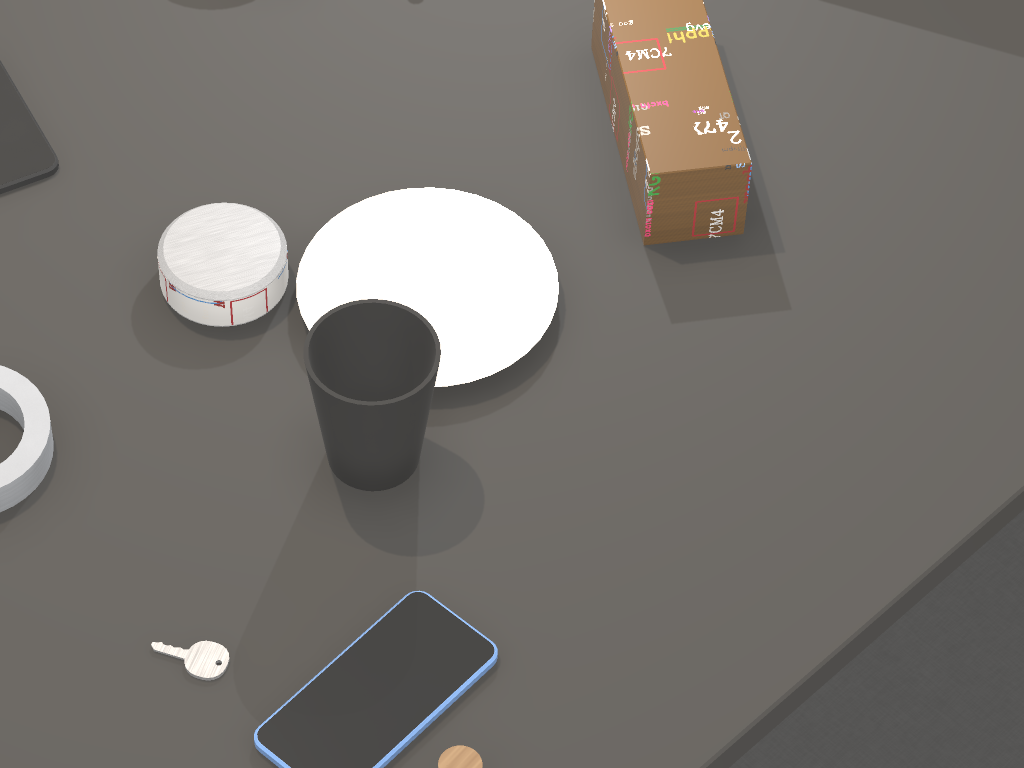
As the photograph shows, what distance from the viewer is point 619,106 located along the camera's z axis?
7.041 ft

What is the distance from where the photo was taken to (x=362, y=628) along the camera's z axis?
6.292 ft

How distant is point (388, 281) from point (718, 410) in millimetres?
238

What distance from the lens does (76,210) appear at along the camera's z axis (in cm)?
212.5

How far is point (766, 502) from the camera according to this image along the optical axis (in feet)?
6.514

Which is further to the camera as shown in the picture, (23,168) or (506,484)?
(23,168)

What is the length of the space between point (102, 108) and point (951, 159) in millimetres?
590

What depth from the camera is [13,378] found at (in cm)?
200.2

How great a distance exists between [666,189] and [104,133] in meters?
0.397

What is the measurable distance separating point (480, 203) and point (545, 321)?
0.112 metres

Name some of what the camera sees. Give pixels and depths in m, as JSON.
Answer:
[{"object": "plate", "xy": [438, 273], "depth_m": 2.092}, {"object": "cup", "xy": [372, 369], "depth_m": 1.985}]

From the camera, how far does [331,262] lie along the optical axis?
6.843ft

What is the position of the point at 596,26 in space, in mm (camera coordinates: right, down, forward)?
(59, -250, 2200)

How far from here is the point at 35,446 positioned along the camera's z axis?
6.458ft

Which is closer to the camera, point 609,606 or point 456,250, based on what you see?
point 609,606

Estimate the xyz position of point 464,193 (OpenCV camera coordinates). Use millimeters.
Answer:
(-32, -129, 2121)

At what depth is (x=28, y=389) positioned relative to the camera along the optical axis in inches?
78.61
